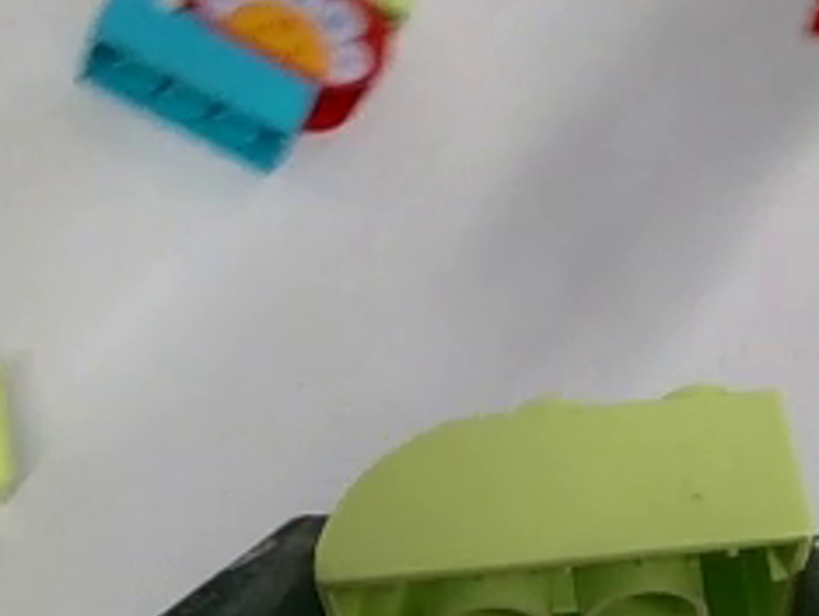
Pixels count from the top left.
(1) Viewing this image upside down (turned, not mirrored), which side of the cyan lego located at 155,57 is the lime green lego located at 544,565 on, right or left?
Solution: left
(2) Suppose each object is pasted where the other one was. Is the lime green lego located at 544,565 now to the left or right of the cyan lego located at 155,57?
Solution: left
